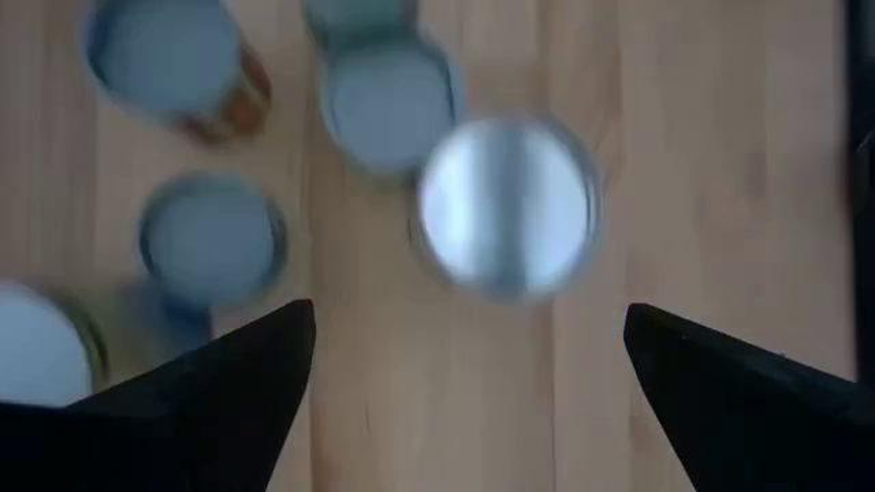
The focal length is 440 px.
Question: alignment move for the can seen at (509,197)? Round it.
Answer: right by 2 centimeters; up by 2 centimeters

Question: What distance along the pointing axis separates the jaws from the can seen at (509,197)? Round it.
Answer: about 6 centimeters

